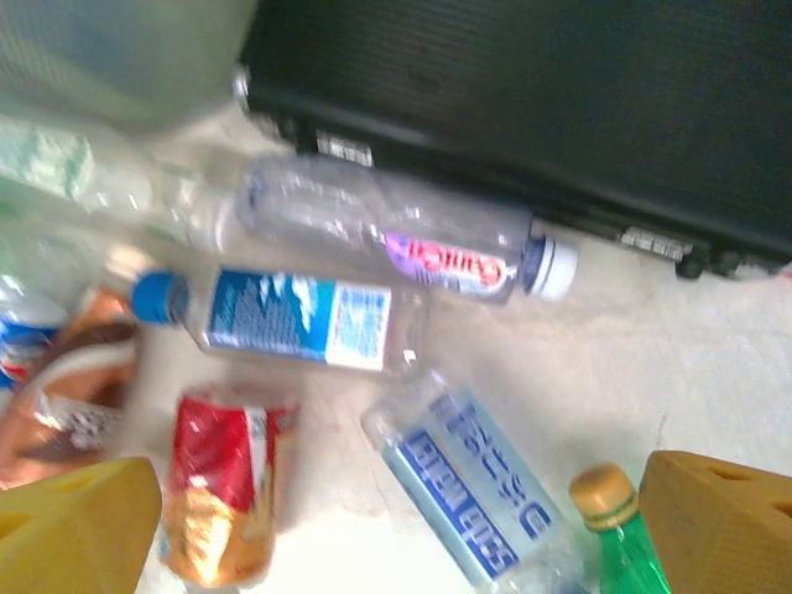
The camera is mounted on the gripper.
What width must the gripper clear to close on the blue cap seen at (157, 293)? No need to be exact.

3 cm.

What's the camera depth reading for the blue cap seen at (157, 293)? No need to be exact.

26 cm.

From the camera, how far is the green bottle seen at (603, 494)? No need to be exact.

24 cm.

